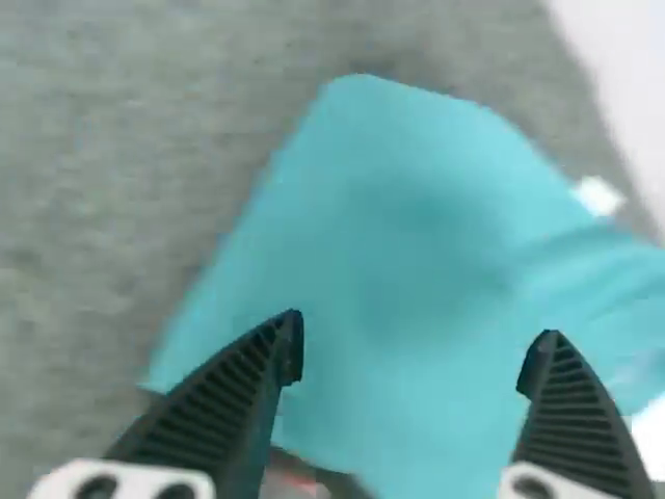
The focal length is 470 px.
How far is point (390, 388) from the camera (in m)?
0.268
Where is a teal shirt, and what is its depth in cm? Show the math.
Pixel: (416, 218)
Edge pixels: (358, 479), (522, 135)
Apparent size = √((522 − 358)² + (479 − 135)²) = 381 px
Real size ≈ 23.5 cm
Depth = focal length × real size / apparent size = 470 × 23.5 / 381 = 29.0 cm
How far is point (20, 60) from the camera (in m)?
0.256
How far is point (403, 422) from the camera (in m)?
0.267
